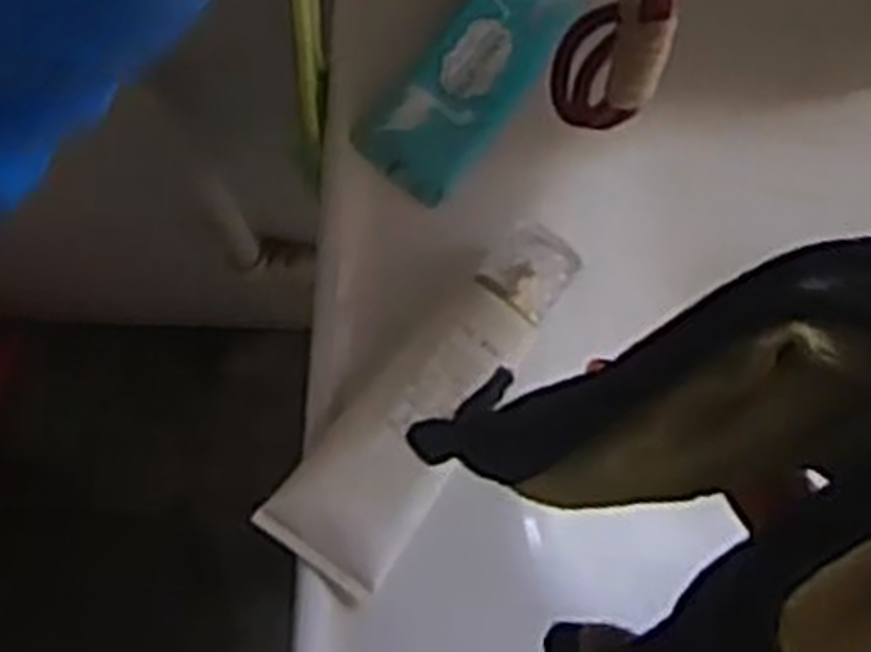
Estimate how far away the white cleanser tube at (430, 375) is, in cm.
57.9
